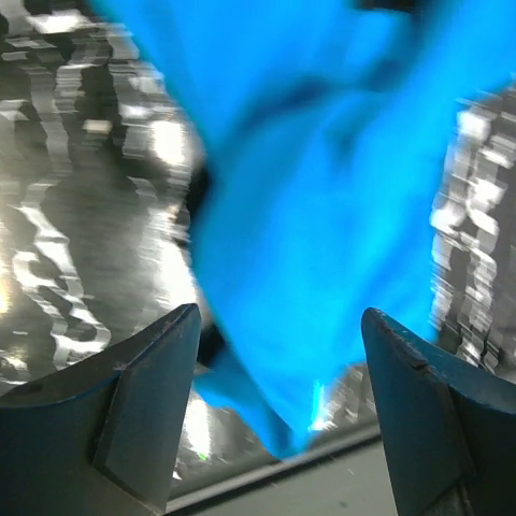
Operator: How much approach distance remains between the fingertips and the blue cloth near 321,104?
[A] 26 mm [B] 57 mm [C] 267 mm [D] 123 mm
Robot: D
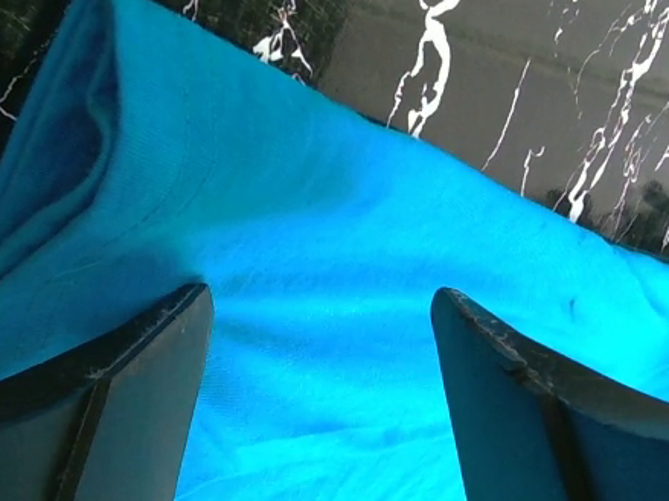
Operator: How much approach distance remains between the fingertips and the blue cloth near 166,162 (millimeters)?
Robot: 10 mm
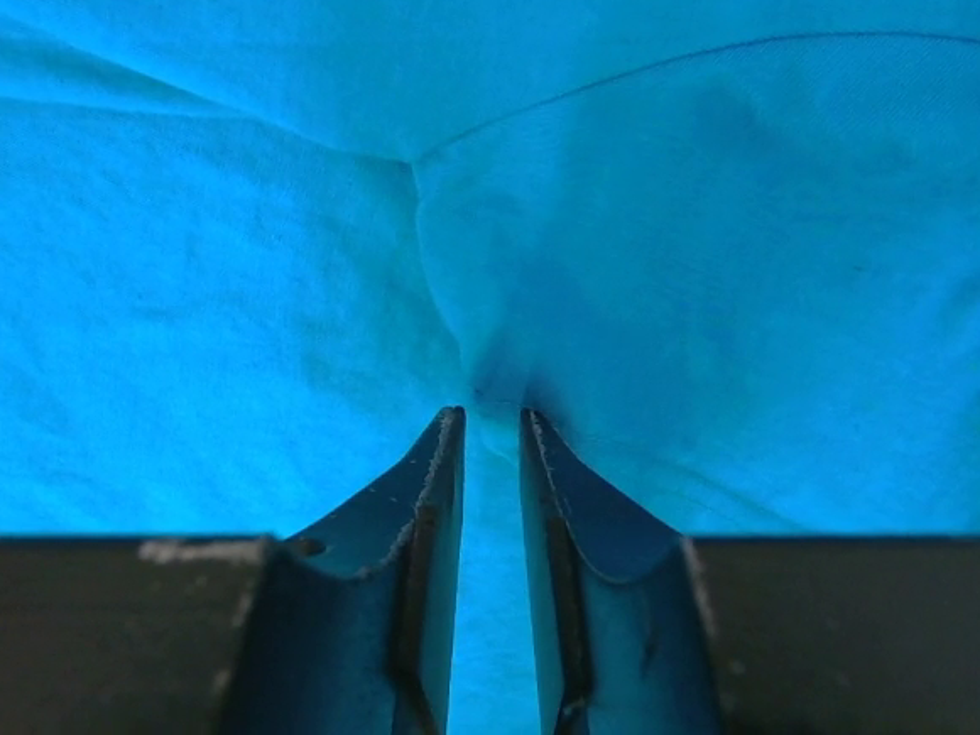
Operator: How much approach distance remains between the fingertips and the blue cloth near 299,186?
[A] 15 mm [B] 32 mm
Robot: B
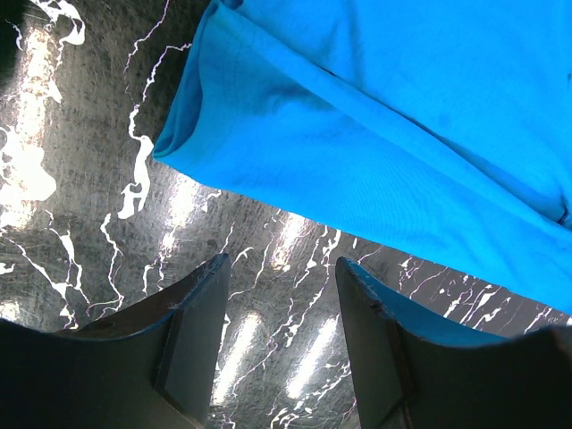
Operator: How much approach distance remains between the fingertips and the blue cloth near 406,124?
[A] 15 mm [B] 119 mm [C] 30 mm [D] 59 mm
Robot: B
